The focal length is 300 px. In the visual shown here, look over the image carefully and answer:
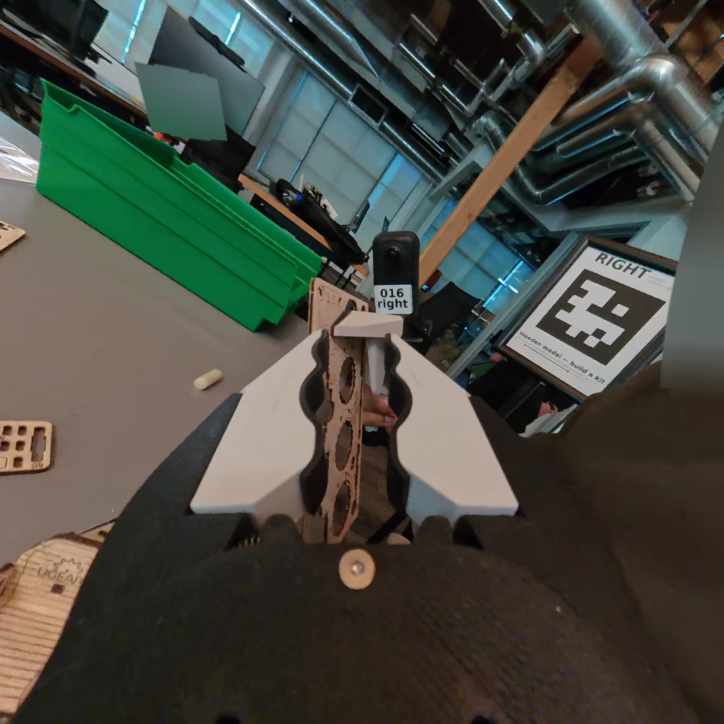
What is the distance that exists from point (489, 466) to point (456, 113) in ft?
16.463

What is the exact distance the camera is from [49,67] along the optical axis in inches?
64.12

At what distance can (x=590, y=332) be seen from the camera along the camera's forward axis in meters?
0.614

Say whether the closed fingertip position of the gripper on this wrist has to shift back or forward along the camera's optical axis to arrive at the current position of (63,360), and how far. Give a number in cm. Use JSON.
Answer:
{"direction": "forward", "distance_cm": 3.3}

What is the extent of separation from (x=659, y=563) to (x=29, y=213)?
0.565m

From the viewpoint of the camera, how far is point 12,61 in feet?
4.976

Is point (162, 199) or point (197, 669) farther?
point (162, 199)

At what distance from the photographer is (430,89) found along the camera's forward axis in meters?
3.749

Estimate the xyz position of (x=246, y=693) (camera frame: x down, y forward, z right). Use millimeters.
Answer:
(42, 38, -15)

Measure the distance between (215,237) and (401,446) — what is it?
1.118 feet

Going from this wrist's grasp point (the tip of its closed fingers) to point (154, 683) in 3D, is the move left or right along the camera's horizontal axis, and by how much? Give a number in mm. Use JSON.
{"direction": "left", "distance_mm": 27}

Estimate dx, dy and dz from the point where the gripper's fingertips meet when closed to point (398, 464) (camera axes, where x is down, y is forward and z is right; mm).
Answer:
(39, -80, 9)

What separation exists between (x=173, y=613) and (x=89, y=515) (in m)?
0.131

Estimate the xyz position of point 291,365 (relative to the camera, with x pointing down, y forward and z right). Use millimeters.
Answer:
(1, 107, -25)

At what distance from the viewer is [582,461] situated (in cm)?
26.6

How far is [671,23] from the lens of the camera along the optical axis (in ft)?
6.483

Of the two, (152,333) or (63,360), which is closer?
(63,360)

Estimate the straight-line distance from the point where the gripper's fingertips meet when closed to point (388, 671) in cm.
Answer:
12.5

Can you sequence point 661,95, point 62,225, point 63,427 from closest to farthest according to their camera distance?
1. point 63,427
2. point 62,225
3. point 661,95

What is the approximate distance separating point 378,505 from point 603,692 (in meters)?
1.510

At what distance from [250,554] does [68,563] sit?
89 millimetres

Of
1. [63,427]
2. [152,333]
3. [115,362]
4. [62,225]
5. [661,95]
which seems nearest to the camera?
[63,427]

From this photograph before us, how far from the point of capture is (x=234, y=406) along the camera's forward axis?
0.292 feet

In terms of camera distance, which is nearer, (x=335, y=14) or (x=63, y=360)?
(x=63, y=360)

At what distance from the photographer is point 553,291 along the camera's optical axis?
666mm

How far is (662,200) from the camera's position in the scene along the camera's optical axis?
2511 mm

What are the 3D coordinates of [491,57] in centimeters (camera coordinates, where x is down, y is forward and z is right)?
(-323.8, 322.6, 137.2)
